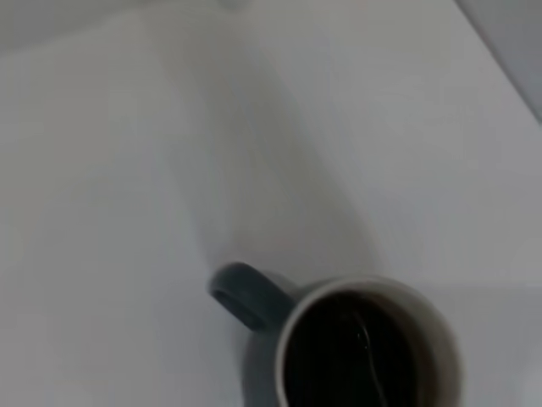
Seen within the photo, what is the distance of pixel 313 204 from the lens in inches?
12.28

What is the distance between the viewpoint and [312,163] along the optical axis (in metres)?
0.321

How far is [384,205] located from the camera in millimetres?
320

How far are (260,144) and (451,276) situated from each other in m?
0.142

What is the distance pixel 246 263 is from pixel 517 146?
203mm

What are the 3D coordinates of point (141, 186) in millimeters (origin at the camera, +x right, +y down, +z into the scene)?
(-79, -11, 297)

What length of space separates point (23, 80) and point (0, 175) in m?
0.061

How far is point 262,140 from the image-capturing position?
32.0cm

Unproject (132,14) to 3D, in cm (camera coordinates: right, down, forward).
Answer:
(-9.3, -12.2, 33.3)

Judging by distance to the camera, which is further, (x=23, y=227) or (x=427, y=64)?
(x=427, y=64)

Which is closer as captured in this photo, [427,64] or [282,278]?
[282,278]

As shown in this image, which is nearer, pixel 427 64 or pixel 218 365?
pixel 218 365

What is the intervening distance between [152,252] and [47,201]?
6.4 cm

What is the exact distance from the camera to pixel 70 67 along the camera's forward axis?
0.314 metres

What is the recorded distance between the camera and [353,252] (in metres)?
0.307

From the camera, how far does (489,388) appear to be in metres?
0.295

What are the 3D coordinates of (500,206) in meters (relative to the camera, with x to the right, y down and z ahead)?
(0.144, 0.001, 0.334)

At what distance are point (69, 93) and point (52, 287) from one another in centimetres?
11.6

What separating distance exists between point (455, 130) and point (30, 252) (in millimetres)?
272

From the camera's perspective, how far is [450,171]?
33.6 centimetres

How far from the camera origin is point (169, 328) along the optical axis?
0.901ft
